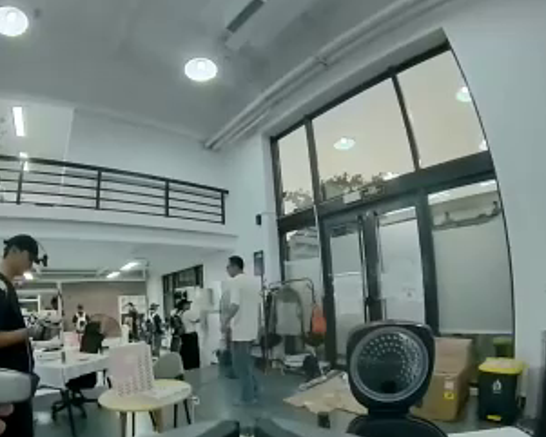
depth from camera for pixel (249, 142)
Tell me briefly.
Depth: 562 centimetres.
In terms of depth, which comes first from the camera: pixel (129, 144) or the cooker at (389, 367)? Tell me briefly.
I'd say the cooker at (389, 367).
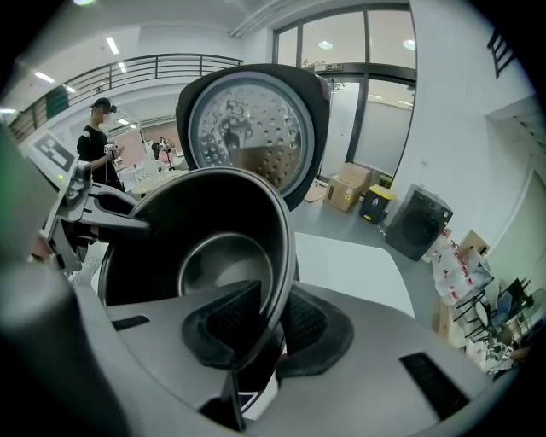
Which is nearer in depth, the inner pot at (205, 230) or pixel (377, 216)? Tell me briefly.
The inner pot at (205, 230) is closest.
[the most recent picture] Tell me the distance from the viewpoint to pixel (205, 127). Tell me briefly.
That's 19 centimetres.
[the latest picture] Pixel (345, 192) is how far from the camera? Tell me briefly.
Estimated at 189 centimetres.
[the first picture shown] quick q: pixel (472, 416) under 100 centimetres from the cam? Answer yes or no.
no
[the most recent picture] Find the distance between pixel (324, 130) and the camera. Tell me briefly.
Around 15 centimetres.
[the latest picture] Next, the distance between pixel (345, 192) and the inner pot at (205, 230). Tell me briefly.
Approximately 217 centimetres.
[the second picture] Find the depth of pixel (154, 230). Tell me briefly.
Maybe 14 centimetres.
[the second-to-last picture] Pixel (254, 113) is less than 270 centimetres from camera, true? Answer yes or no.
no
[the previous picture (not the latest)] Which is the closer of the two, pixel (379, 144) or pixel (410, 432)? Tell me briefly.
Pixel (410, 432) is the nearer one.
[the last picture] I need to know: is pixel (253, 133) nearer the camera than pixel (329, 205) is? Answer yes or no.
yes
